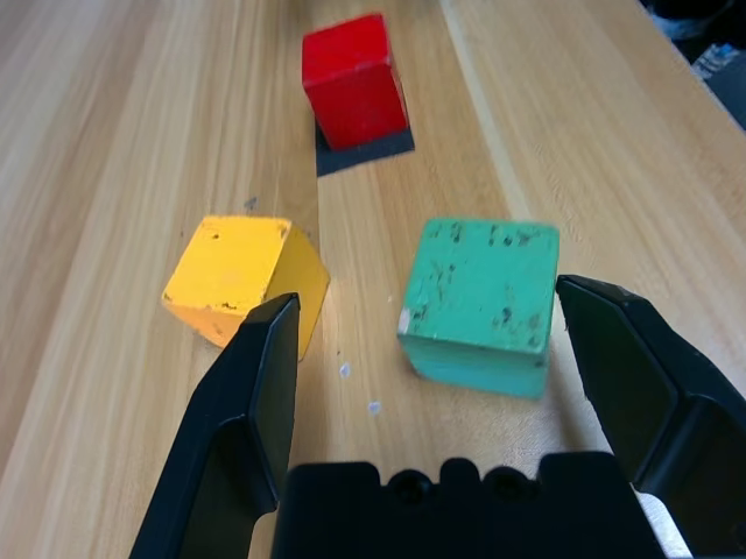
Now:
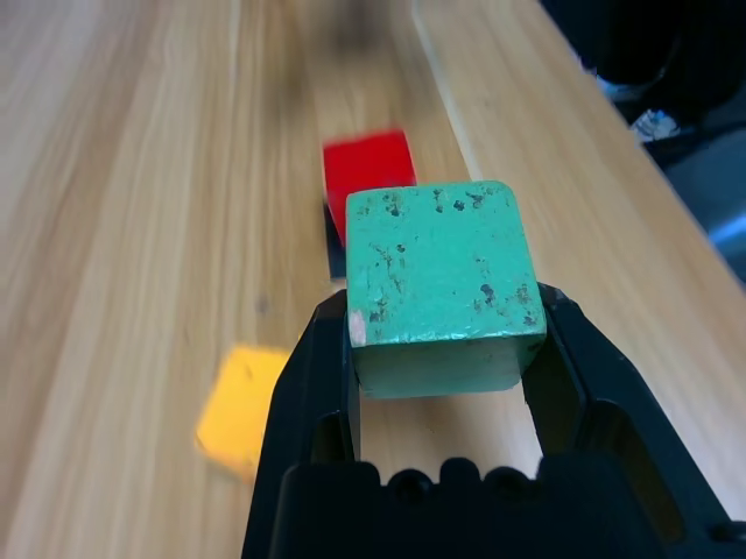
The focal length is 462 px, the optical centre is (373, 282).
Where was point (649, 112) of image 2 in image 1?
[714, 47]
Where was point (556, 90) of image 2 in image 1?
out of view
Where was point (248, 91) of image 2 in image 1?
[251, 18]
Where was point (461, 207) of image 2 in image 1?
moved
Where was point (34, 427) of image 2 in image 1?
[49, 318]
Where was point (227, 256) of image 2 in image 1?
[223, 164]
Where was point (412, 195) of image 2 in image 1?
moved
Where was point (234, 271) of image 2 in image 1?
[228, 176]
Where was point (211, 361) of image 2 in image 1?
hidden
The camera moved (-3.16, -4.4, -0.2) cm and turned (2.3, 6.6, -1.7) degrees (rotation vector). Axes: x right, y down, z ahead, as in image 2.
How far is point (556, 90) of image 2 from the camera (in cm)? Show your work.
Same point in image 1: out of view, so can't triangulate
Depth by eye ≈ 28.0 cm
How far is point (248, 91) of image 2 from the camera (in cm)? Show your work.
Same point in image 1: (251, 18)
Lens distortion: small
Without the rotation = (251, 18) rotated by (-2.3, -6.6, 1.7) degrees = (203, 29)
Shift in y = 29 − 91 = -62 px
Pixels from centre = 29 − 282 = -253 px
Depth = (focal length × move down − pixels from centre × move ahead) ÷ shift = (462 × (-4.4) − (-253) × (-0.2)) ÷ (-62) = (-2032.8 − 50.6) ÷ (-62) = -2083.4 ÷ (-62) = 33.6 cm
